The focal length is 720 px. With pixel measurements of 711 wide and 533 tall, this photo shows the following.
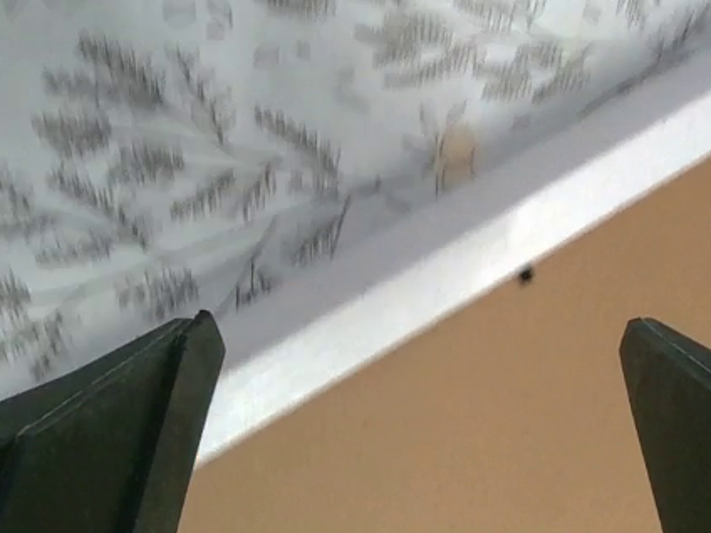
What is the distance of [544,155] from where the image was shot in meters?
0.196

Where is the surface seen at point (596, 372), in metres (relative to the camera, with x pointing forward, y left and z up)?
(0.222, -0.076, -0.033)

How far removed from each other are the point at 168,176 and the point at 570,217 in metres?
0.102

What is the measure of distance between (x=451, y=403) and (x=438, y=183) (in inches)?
2.47

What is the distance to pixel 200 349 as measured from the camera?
0.145 m

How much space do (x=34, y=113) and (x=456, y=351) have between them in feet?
0.391

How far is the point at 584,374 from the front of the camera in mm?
220

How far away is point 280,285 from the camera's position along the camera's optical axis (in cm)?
19.2

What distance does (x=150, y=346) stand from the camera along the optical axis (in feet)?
0.409

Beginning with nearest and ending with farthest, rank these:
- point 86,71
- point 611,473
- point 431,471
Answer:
point 86,71, point 431,471, point 611,473

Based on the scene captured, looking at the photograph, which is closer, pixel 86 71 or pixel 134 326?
pixel 86 71

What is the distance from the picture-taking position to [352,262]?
190 millimetres

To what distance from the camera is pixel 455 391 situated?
0.205 m

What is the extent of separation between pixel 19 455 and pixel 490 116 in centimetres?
14.7

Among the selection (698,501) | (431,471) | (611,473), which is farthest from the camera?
(611,473)

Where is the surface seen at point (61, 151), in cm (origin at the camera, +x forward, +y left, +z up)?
(16.4, 6.4, 2.5)

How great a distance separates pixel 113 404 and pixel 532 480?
6.34 inches

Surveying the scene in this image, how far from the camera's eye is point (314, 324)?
17.5 centimetres

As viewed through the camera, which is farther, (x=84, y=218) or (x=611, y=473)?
(x=611, y=473)

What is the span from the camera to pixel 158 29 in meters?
0.161

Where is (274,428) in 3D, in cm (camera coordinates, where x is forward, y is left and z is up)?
(18.8, 2.0, -4.1)

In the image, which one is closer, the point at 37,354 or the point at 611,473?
the point at 37,354

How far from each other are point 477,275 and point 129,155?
8.8cm
